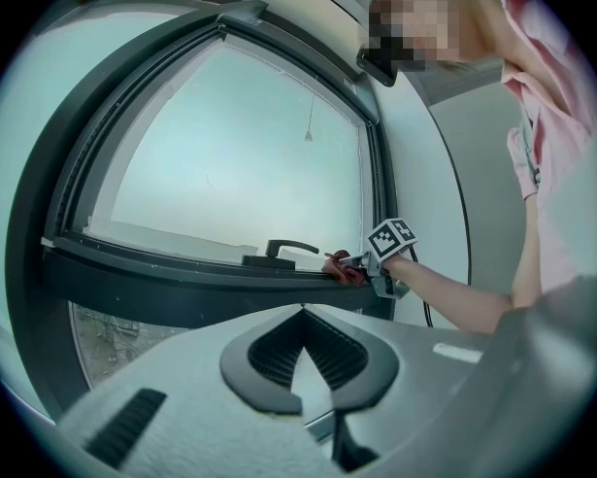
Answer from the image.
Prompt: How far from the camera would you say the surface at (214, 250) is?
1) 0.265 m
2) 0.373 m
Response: 1

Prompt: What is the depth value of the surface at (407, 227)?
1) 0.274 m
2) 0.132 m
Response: 1

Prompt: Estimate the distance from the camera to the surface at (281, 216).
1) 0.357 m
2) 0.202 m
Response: 1

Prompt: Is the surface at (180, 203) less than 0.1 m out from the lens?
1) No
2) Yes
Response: 1

